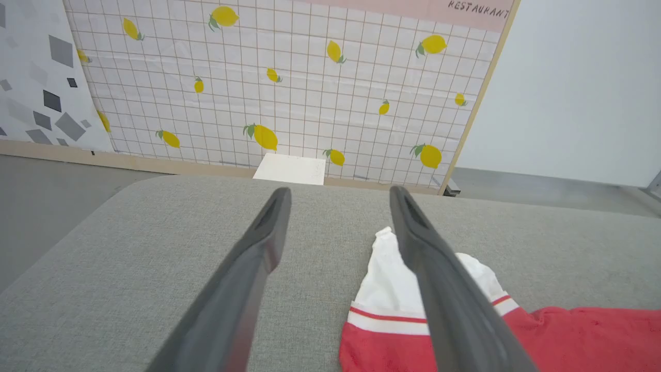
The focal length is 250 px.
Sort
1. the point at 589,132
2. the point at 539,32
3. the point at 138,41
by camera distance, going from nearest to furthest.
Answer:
the point at 138,41 < the point at 539,32 < the point at 589,132

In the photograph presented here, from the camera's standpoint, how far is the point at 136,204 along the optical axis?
337 millimetres

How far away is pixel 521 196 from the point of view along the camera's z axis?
42.22 inches

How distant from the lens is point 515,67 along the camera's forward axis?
909mm

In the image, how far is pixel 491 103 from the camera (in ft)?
3.22

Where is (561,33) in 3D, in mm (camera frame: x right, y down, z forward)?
(827, -504, 846)

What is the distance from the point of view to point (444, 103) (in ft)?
2.63

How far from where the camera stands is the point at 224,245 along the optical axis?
0.910 feet

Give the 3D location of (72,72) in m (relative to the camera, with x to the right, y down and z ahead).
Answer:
(-0.823, -0.331, 0.760)

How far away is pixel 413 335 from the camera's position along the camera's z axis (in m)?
0.21

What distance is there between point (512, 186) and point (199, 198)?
1.29 meters

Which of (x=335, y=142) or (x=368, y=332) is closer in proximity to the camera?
(x=368, y=332)

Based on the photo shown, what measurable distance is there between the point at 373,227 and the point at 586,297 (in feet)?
0.80

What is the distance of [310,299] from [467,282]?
19.9 cm

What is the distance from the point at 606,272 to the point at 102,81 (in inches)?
49.59

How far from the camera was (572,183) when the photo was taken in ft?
3.96

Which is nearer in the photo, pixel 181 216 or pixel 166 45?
pixel 181 216

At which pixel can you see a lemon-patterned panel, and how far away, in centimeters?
[289,77], 76.8 centimeters
